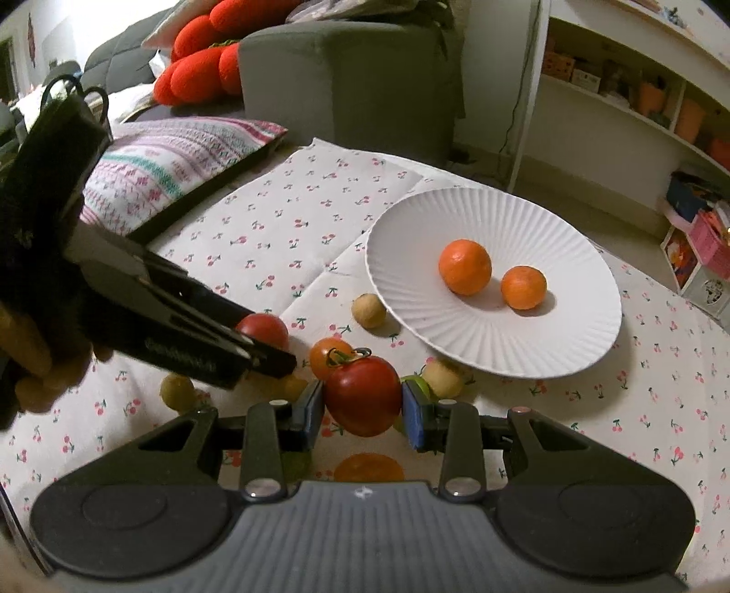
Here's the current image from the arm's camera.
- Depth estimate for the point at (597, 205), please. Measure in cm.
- Approx. 101.8 cm.
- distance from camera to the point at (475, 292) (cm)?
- Approx. 24.5 cm.
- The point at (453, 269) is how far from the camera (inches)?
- Approx. 9.4 in.
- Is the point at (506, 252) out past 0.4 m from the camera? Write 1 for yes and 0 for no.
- 0
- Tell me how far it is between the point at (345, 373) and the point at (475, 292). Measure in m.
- Approx. 0.150 m.
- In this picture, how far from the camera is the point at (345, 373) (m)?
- Approx. 0.133 m.
